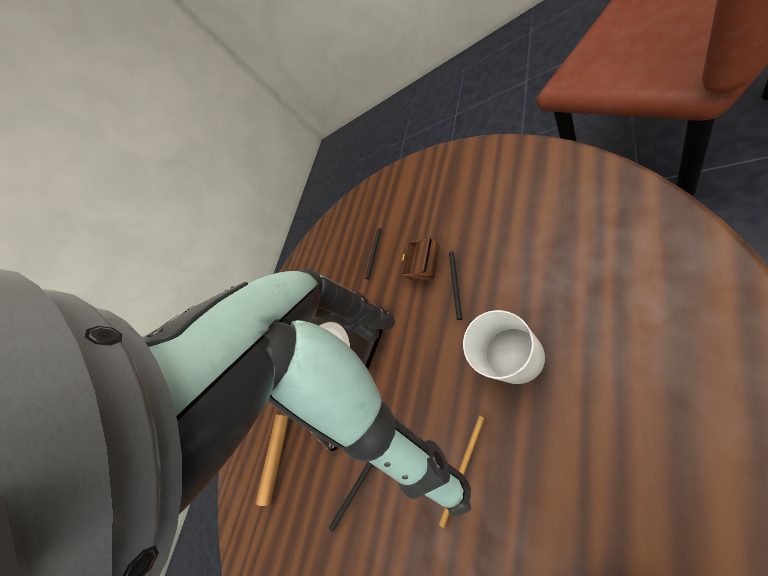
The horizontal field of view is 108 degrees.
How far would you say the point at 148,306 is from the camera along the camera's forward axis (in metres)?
2.083

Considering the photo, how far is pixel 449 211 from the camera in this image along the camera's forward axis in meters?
0.688

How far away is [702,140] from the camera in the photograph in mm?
790

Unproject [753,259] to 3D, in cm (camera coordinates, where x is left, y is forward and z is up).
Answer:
(-45.7, 34.6, 3.5)

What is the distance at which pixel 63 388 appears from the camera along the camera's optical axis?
0.100 ft

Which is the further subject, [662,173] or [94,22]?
[94,22]

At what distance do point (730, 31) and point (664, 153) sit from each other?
26.57 inches

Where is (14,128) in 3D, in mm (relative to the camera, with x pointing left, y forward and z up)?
(2182, 1651, 942)

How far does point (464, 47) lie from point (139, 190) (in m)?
2.691

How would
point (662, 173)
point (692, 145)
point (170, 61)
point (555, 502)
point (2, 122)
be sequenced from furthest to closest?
point (170, 61)
point (2, 122)
point (662, 173)
point (692, 145)
point (555, 502)

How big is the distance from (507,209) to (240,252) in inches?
101.27

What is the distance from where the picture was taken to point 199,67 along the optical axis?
7.883ft

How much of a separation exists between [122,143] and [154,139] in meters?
0.208

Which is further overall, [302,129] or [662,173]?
[302,129]

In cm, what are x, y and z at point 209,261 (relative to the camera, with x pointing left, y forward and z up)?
(149.9, 240.3, 22.8)

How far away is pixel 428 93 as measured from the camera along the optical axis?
7.463 ft

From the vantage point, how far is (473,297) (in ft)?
1.846

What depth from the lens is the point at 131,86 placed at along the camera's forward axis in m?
2.059

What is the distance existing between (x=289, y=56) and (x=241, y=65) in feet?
1.761

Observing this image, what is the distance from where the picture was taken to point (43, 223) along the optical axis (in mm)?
1720

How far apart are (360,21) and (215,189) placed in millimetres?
1787

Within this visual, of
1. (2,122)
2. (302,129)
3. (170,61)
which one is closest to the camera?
(2,122)

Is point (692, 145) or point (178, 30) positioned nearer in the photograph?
point (692, 145)
